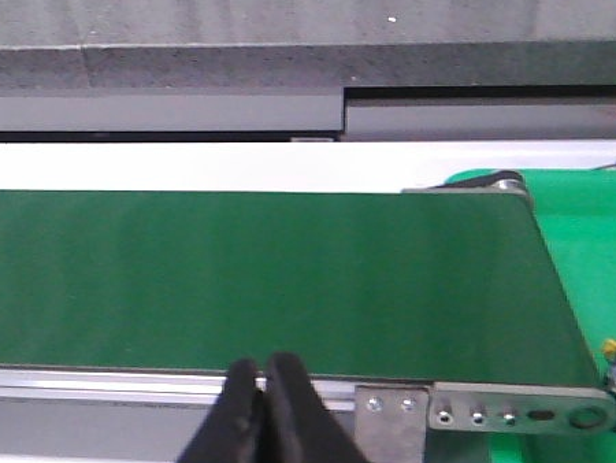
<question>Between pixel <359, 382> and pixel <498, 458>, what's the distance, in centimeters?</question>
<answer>approx. 7.7 cm</answer>
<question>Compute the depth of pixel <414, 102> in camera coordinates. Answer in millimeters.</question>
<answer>approx. 603 mm</answer>
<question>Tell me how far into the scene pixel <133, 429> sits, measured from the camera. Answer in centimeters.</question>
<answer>approx. 37.4 cm</answer>
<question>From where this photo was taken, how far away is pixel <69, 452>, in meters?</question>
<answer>approx. 0.362 m</answer>
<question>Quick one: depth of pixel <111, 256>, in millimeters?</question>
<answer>approx. 382 mm</answer>
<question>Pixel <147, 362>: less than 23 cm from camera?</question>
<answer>no</answer>
